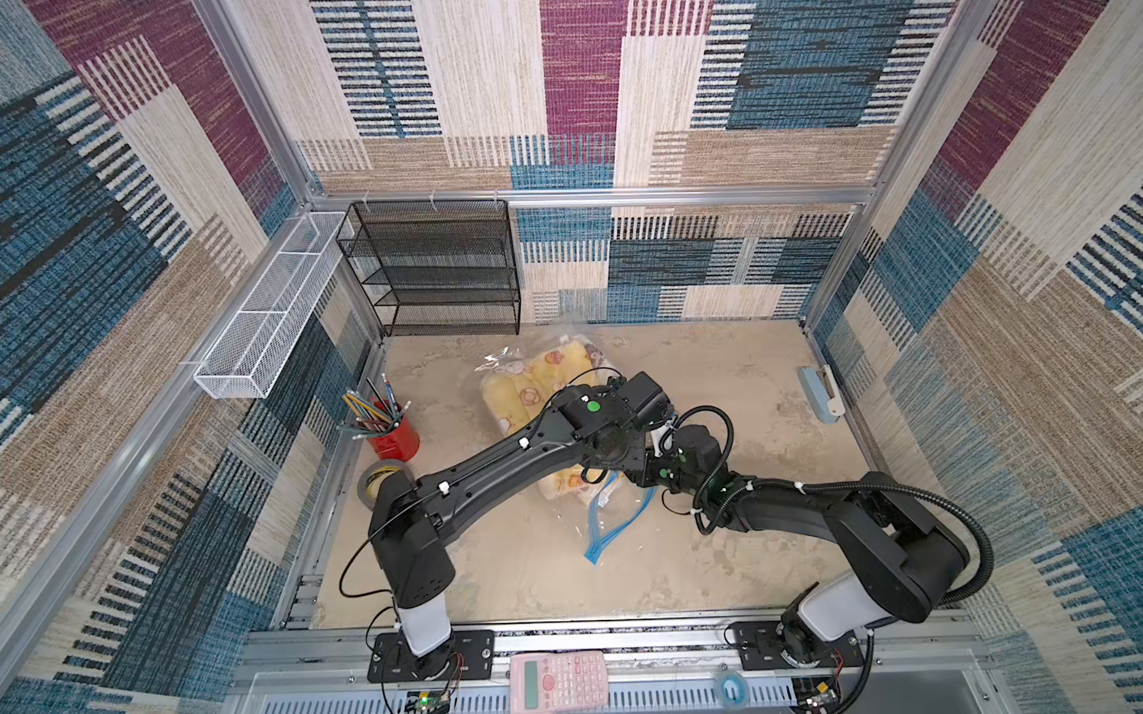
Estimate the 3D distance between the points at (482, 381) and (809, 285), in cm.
87.5
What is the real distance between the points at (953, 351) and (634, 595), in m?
0.707
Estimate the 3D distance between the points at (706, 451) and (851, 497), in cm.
21.0
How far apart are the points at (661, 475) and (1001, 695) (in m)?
0.630
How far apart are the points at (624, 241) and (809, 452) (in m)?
0.632
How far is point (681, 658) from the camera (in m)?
0.750
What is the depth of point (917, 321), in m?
0.874
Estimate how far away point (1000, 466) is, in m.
0.708
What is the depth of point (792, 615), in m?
0.666
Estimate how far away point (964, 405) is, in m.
0.772
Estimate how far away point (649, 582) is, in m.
0.823
